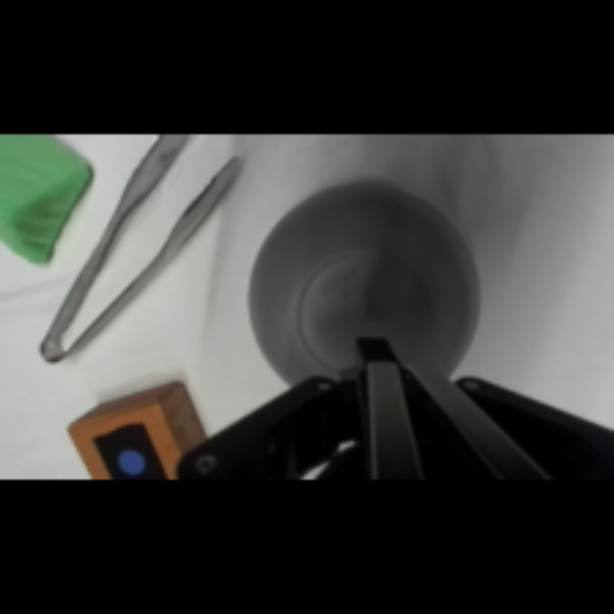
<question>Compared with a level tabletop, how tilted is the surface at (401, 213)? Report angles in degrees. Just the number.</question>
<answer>27</answer>
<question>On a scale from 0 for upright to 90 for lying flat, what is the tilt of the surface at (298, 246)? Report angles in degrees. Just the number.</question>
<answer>64</answer>
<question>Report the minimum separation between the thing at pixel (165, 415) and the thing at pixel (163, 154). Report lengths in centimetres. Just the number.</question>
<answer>5.1</answer>
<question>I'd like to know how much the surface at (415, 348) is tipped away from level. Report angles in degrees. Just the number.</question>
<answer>6</answer>
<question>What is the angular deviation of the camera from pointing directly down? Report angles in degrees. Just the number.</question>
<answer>12</answer>
